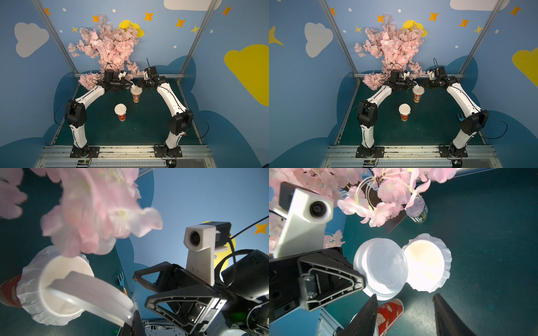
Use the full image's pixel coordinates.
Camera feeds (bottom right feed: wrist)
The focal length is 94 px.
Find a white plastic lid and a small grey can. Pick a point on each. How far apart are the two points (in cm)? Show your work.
White plastic lid: pixel (383, 267), depth: about 12.7 cm
Small grey can: pixel (417, 210), depth: about 34.7 cm
Offset across the image: about 17.4 cm
Depth offset = 34.7 - 12.7 = 22.0 cm
Distance = sqrt(offset across the image^2 + depth offset^2) = sqrt(17.4^2 + 22.0^2) = 28.0 cm
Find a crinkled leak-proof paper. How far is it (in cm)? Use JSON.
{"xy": [446, 260], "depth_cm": 17.5}
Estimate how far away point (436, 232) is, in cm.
36.0
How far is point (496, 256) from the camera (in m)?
0.27
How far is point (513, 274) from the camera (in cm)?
24.7
